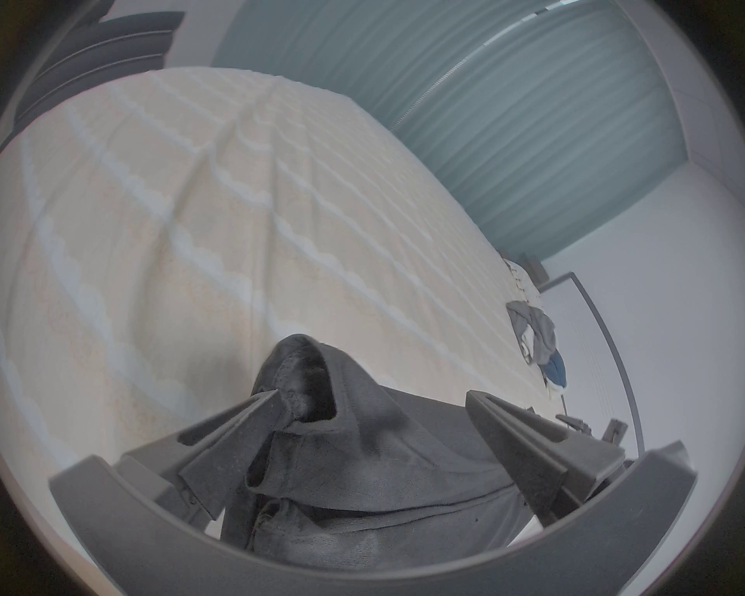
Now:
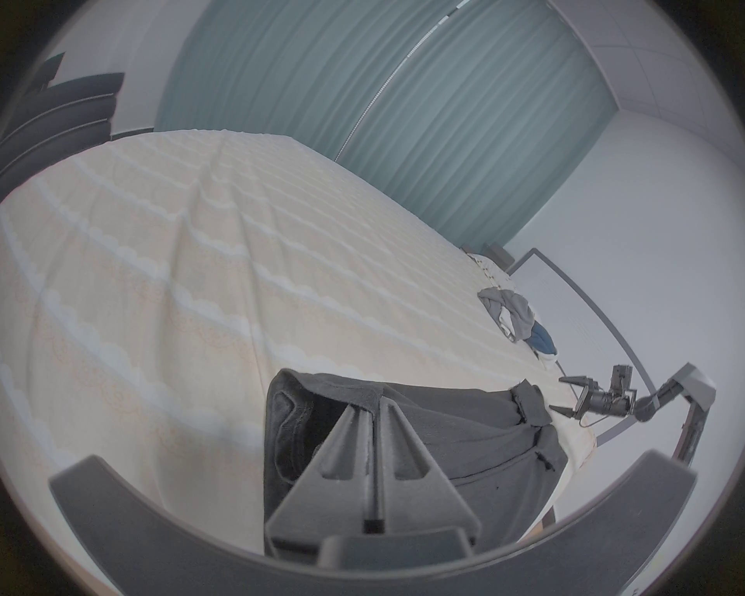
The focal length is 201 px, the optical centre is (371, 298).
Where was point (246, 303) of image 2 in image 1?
[256, 262]
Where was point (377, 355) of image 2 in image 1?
[393, 353]
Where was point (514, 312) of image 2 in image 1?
[538, 333]
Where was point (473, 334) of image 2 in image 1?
[495, 348]
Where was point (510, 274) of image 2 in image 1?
[541, 291]
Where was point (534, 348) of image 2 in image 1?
[545, 375]
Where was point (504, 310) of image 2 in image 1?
[529, 328]
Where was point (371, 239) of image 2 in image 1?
[414, 219]
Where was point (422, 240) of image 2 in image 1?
[464, 234]
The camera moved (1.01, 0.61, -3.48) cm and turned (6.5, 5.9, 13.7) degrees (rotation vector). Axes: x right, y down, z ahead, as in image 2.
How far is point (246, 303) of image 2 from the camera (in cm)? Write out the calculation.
Same point in image 1: (256, 262)
Lens distortion: too large to triangulate
Estimated depth ≈ 15.8 cm
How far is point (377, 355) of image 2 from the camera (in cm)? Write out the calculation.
Same point in image 1: (393, 353)
Lens distortion: small
Corrected for the turn = (393, 353) rotated by (-6.5, -5.9, -13.7) degrees = (388, 373)
Parallax in y = 373 - 355 = 18 px
Pixels from centre = 373 - 298 = 75 px
Depth = (focal length × move down - pixels from centre × move ahead) / parallax = (201 × 0.61 - 75 × (-3.48)) / 18 = (122.61 - (-261)) / 18 = 383.61 / 18 = 21.3 cm
